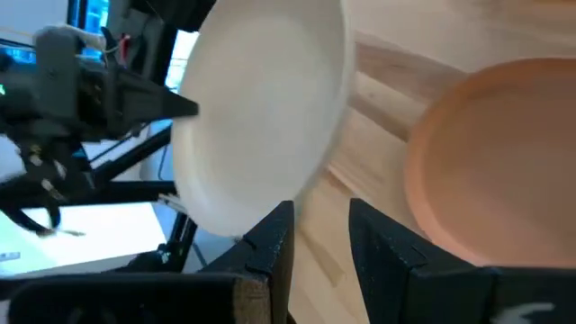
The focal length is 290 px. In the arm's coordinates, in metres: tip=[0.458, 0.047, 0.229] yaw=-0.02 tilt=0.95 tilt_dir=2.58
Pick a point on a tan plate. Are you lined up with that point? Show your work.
Tan plate: at (490, 163)
Spot straight below the gripper: (504, 196)
Offset right in the picture ≈ -0.009 m
Offset up in the picture ≈ 0.030 m
Picture right, in the arm's axes = (cos(yaw), sin(yaw)) = (cos(-0.02), sin(-0.02)) = (1.000, -0.020)
Picture up, in the arm's axes = (-sin(yaw), cos(yaw)) = (0.020, 1.000)
Move = offset right × picture right + offset up × picture up = -0.009 × (1.000, -0.020) + 0.030 × (0.020, 1.000) = (-0.008, 0.030) m
New position = tip + move = (0.458, 0.047) + (-0.008, 0.030) = (0.450, 0.077) m
Distance to move = √((-0.008)² + 0.030²) = 0.031 m
Lined up (within 0.02 m)? 0.031 ≥ 0.02, so no
